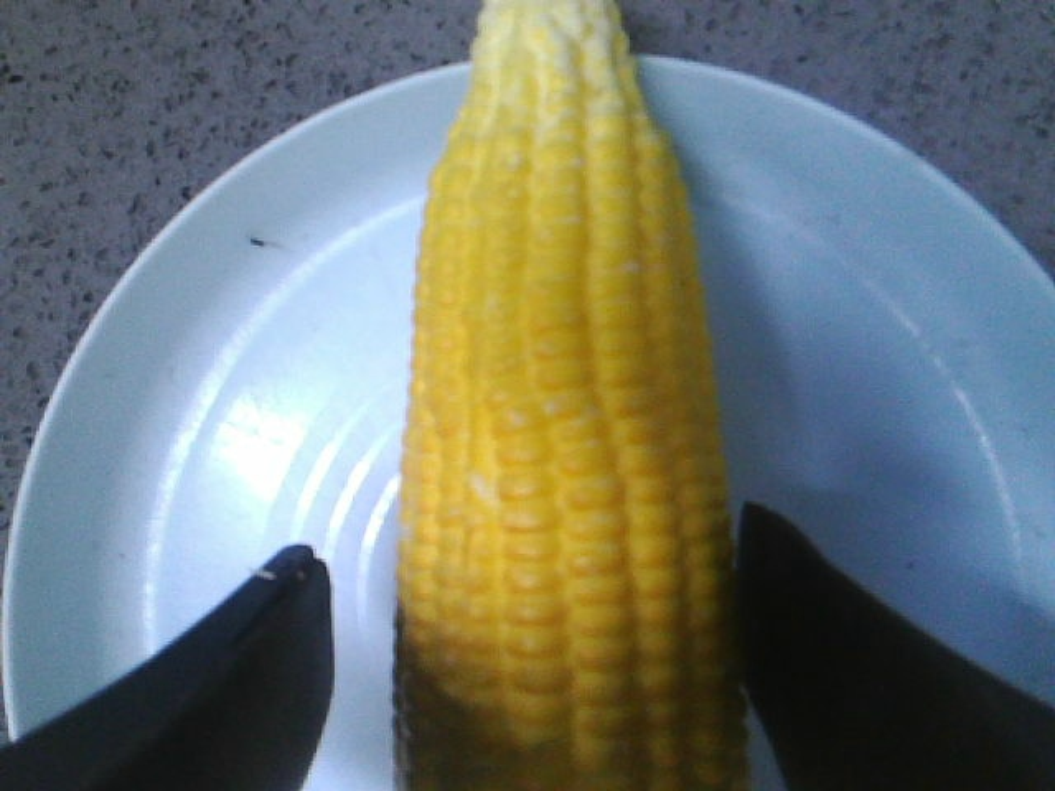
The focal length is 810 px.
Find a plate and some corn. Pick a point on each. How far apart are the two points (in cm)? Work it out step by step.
Plate: pixel (221, 427), depth ~ 15.1 cm
Corn: pixel (566, 659), depth ~ 9.7 cm
Gap in the image plane ~ 6.6 cm
Depth gap = 15.1 - 9.7 = 5.4 cm
Distance = sqrt(gap in the image plane**2 + depth gap**2) = sqrt(6.6**2 + 5.4**2) = 8.5 cm
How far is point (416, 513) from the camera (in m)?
0.112
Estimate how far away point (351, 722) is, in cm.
14.6
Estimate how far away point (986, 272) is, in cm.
12.9
